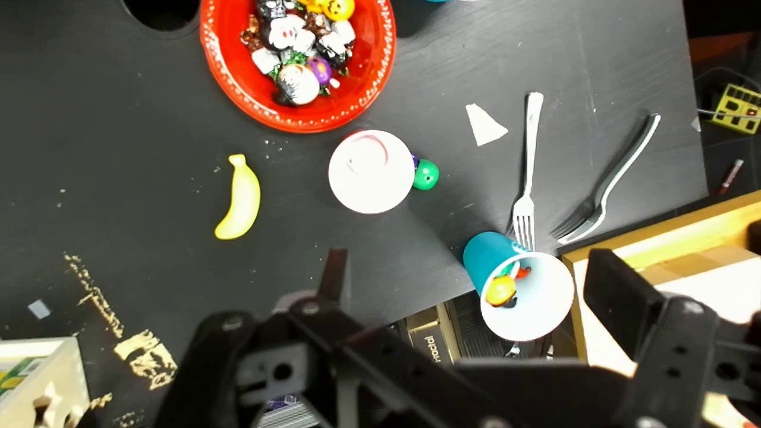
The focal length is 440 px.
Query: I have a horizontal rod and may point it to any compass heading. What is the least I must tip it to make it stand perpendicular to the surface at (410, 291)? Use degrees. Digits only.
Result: 90
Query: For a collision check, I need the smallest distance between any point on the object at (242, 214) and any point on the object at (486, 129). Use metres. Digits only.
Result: 0.244
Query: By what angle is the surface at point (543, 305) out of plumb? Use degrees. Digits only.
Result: 11
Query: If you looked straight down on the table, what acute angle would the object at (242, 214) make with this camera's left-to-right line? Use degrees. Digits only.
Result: 74
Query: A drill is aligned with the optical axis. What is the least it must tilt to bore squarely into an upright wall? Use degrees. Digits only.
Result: 72
